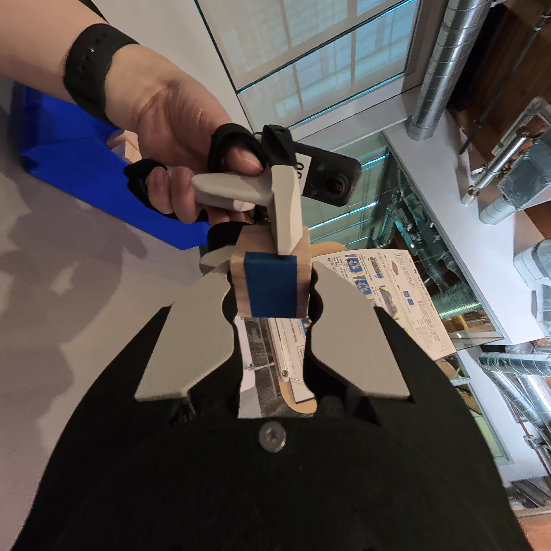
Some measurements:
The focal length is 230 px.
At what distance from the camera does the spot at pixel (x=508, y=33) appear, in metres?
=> 2.23 m
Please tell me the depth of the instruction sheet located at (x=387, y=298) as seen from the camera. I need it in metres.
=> 0.53 m
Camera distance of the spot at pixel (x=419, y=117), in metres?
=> 2.75 m
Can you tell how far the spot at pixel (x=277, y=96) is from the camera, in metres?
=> 2.79 m
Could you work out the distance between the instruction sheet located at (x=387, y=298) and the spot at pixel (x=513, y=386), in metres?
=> 3.49 m
